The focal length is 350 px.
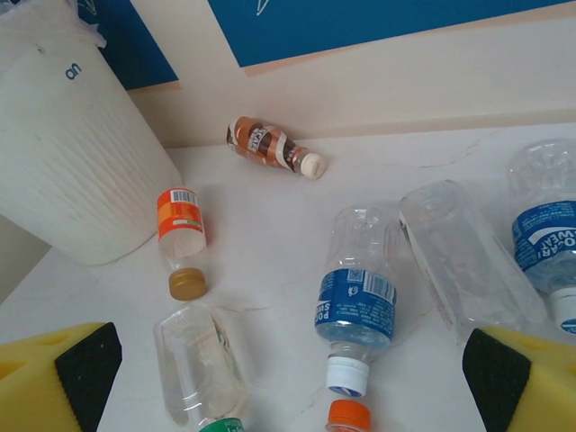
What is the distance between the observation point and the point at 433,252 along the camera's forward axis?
0.917 ft

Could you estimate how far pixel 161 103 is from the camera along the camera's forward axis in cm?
62.4

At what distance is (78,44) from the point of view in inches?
15.68

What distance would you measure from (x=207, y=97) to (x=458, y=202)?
1.404 feet

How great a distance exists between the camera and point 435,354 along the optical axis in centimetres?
28.2

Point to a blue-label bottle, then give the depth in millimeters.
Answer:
[355, 301], 270 millimeters

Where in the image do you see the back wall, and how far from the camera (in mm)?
(406, 81), 426 mm

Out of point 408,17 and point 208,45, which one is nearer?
point 408,17

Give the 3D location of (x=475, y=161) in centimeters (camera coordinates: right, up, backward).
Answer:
(21.4, 6.2, -39.7)

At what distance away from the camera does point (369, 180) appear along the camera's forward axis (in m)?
0.44

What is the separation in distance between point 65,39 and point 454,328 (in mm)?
471

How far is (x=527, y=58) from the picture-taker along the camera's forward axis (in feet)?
1.17

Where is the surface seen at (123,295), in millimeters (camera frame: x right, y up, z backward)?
(-215, -106, -467)

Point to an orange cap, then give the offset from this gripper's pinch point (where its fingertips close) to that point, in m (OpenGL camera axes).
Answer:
(347, 415), offset (0.042, -0.107, -0.154)

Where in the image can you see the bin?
(72, 171)

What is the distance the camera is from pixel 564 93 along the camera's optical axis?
1.212 ft

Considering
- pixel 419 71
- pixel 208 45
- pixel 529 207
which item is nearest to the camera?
pixel 529 207

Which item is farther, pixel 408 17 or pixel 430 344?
pixel 408 17

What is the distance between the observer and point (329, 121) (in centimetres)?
51.5

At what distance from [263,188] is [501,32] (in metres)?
0.33

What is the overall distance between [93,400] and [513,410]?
96 mm
